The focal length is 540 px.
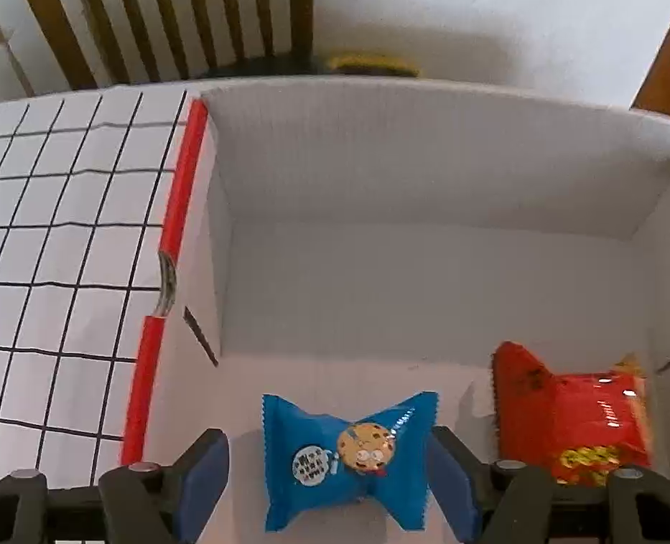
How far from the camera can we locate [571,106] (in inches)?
9.89

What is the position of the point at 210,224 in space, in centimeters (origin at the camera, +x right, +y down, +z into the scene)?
(-6.3, -2.4, 27.0)

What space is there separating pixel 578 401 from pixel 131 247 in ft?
0.92

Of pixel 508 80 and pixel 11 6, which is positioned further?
pixel 508 80

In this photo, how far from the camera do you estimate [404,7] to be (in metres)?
1.01

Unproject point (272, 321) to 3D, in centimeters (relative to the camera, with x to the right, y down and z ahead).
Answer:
(-3.6, 2.8, 30.8)

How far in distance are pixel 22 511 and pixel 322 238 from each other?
0.27 metres

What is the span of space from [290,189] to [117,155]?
0.511 feet

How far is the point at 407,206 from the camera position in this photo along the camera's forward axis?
0.33m

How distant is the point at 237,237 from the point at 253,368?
86 millimetres

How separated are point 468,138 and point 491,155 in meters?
0.02

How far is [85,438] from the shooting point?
27.3 centimetres

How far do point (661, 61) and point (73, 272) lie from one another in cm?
213.8

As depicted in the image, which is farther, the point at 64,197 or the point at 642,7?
the point at 642,7

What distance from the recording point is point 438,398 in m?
0.26

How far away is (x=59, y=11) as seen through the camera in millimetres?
628

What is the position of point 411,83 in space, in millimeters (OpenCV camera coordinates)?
(38, -93, 253)

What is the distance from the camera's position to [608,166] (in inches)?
11.07

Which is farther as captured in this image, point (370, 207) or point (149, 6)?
point (149, 6)

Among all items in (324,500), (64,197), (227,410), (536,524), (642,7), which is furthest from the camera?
(642,7)

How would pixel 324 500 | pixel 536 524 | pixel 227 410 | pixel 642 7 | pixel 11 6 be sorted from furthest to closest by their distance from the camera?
pixel 642 7 > pixel 11 6 > pixel 227 410 > pixel 324 500 > pixel 536 524

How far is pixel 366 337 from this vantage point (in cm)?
30.3

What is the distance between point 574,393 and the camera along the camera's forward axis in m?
0.23
